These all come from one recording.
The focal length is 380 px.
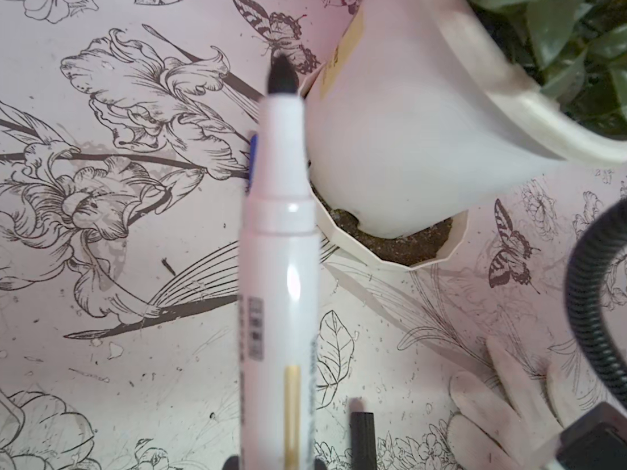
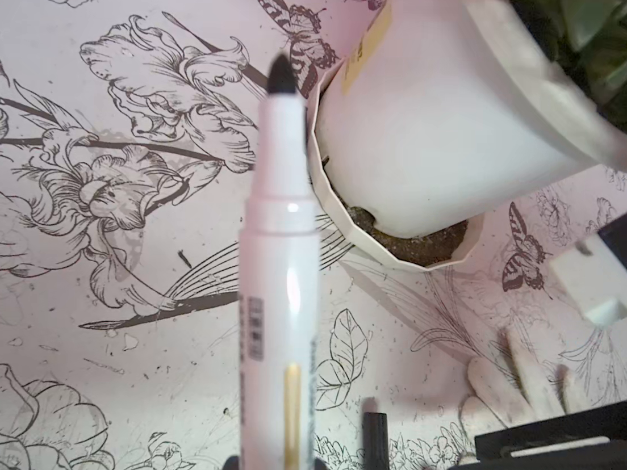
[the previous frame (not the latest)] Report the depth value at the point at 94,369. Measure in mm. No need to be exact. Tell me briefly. Maybe 172 millimeters.
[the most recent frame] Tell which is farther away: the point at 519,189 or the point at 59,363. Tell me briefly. The point at 519,189 is the more distant one.
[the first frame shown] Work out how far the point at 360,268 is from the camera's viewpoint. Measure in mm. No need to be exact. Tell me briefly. I'd estimate 276 millimeters.
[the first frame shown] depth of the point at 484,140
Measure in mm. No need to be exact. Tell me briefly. 186 millimeters or so.
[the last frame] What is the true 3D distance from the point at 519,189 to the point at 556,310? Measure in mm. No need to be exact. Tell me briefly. About 206 millimeters.
